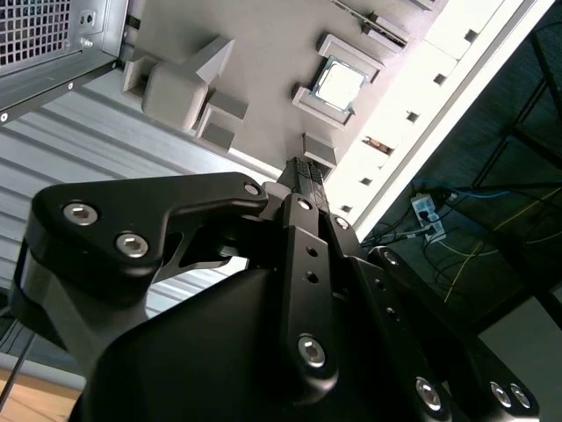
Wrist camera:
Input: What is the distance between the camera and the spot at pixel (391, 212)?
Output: 1.384 metres
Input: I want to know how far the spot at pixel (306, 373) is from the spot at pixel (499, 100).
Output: 1.338 metres
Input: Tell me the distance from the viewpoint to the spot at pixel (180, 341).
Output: 0.062 metres
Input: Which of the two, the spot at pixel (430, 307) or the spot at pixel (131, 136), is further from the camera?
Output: The spot at pixel (131, 136)
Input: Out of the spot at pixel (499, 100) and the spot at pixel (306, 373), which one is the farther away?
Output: The spot at pixel (499, 100)
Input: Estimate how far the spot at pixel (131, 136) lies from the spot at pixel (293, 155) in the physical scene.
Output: 0.168 metres
